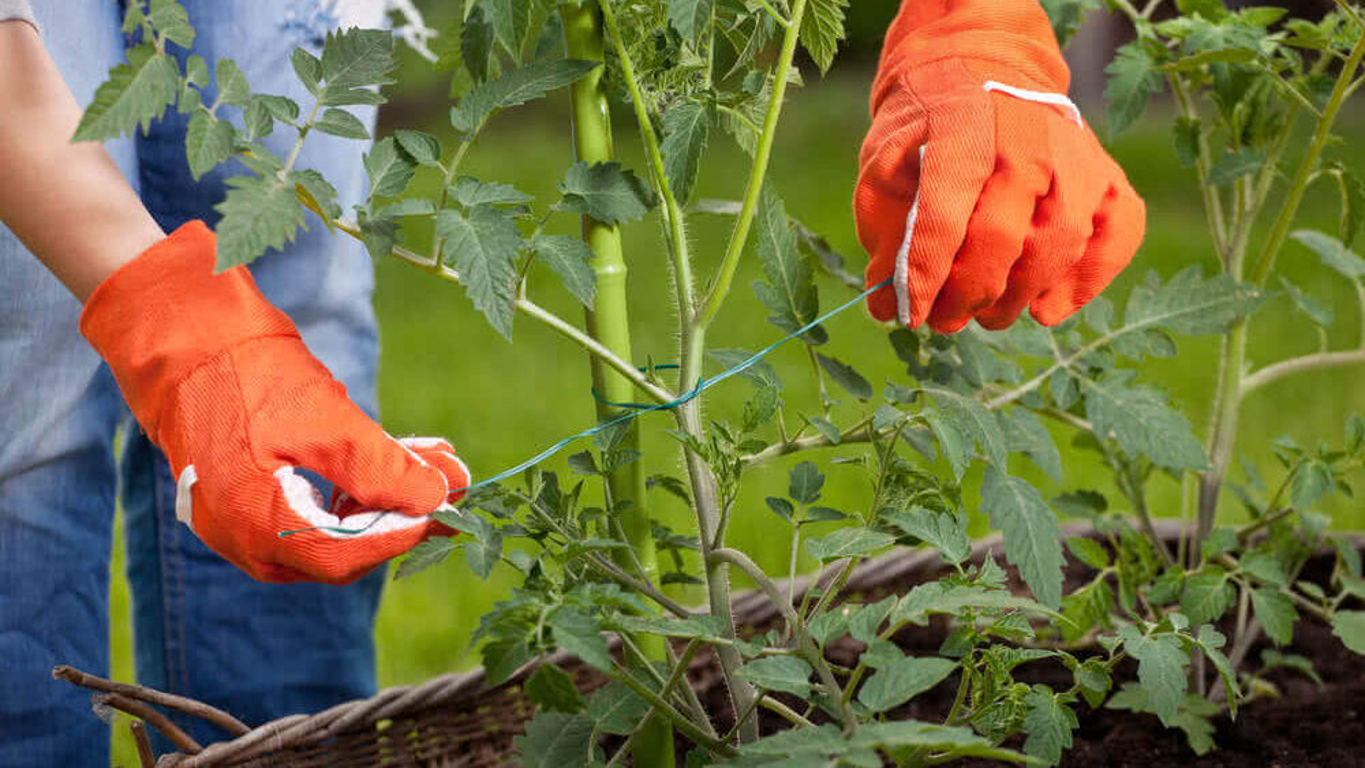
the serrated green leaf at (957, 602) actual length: 0.075 m
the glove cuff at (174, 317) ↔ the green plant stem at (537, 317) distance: 0.195 m
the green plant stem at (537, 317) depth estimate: 0.988 m
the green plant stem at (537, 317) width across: 0.007 m
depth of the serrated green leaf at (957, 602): 0.900 m
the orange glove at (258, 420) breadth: 0.104 m
